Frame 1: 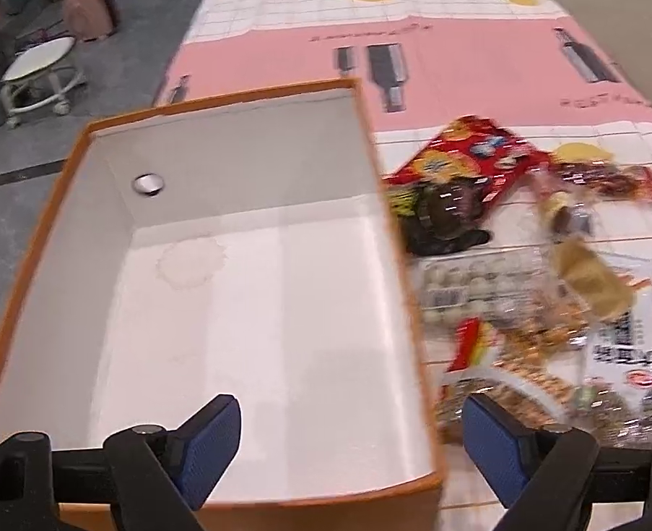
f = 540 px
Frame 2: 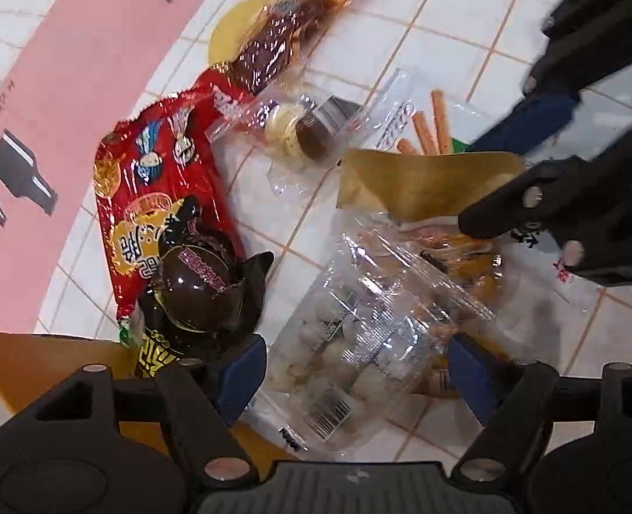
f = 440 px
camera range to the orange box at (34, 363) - 15.9 cm
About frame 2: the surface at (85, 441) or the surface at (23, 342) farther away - The surface at (23, 342)
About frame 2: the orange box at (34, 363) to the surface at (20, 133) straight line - 31.3 cm
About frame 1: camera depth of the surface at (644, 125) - 50.1 cm
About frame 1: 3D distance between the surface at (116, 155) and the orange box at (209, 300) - 14.0 cm
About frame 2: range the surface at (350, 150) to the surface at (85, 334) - 21.8 cm
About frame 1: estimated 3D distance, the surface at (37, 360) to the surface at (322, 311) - 19.7 cm
